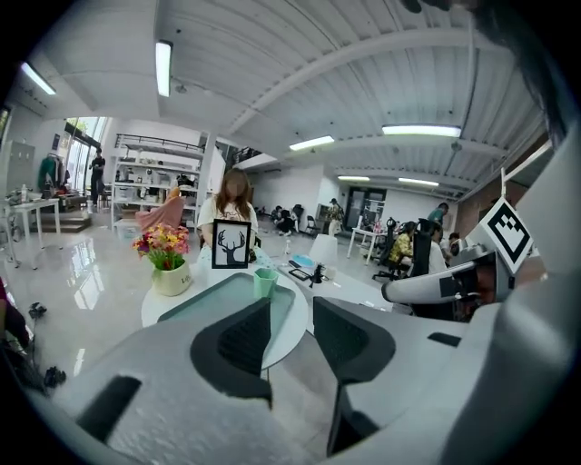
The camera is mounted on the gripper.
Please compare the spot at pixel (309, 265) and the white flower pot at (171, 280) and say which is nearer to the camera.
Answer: The white flower pot at (171, 280).
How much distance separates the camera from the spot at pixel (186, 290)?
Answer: Maybe 0.34 m.
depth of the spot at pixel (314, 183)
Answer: I'd estimate 4.94 m.
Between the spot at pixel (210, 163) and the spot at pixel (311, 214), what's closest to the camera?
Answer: The spot at pixel (210, 163).
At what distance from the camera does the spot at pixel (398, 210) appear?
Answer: I'd say 4.58 m.
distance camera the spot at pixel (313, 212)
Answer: Depth: 4.97 m.
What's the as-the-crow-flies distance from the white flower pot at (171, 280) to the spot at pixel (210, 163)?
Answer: About 3.69 m.
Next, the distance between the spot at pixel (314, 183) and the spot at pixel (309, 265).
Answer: I get 4.31 m.
